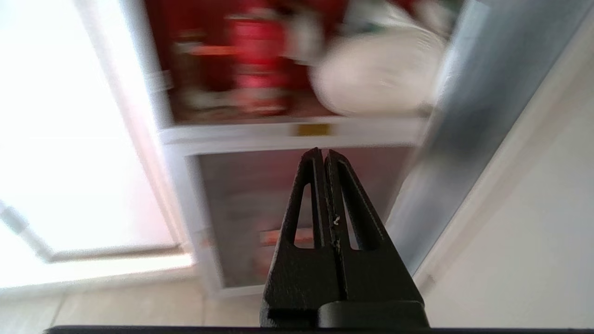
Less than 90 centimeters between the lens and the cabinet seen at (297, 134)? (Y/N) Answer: Y
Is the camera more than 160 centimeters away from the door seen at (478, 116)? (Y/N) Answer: N
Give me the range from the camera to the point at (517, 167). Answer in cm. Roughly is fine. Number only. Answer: 56
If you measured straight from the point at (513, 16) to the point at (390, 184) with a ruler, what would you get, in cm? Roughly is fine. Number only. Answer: 47
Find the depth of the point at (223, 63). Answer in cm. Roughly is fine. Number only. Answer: 68
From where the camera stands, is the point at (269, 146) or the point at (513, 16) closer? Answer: point at (513, 16)
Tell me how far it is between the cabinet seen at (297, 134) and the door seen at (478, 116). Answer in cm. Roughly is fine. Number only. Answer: 39
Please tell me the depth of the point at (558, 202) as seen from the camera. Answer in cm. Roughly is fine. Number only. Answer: 50
